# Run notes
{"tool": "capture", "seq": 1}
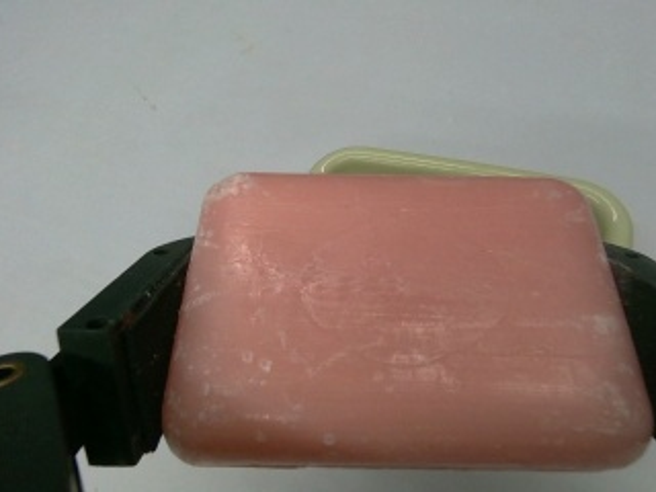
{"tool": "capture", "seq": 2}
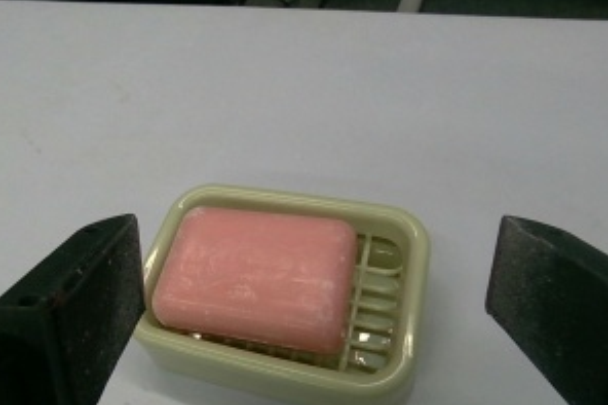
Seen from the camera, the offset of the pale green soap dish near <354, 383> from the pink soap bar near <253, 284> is 36 mm to the right, 33 mm down and 13 mm back.
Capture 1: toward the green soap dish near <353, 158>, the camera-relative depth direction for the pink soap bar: farther
